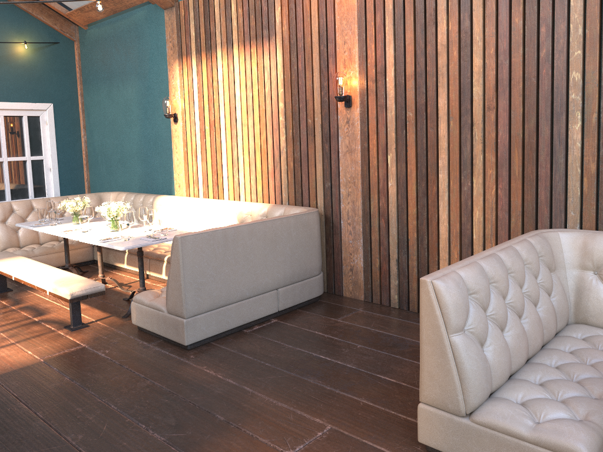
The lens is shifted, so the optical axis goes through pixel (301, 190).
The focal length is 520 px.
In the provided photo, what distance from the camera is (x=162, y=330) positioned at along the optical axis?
397 centimetres

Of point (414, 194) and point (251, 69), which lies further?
point (251, 69)

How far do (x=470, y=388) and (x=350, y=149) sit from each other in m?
2.80

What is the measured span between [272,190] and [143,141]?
2.69 metres

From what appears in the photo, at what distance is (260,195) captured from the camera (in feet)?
18.6

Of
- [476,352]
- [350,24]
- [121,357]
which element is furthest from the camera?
[350,24]

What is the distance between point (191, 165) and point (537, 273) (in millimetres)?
4437

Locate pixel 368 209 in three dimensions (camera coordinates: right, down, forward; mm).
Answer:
(603, 166, 4705)

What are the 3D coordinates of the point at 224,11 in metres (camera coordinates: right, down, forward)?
(-0.85, -1.99, 5.77)

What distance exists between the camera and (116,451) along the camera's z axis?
259 cm

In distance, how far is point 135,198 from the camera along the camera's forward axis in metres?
7.05

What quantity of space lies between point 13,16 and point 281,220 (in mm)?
5874

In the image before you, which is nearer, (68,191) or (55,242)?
(55,242)

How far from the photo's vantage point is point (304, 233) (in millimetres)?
4672

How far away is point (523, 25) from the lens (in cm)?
367

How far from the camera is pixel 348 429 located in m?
2.72

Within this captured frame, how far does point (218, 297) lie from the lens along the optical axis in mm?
3973

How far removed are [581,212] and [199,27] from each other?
4522mm

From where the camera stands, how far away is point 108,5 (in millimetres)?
7179

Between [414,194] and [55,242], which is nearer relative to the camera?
[414,194]

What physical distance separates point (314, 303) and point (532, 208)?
2087mm

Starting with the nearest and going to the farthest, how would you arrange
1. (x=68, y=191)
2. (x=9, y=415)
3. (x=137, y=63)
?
1. (x=9, y=415)
2. (x=137, y=63)
3. (x=68, y=191)

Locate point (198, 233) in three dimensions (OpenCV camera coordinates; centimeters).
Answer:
(-76, 31, 383)
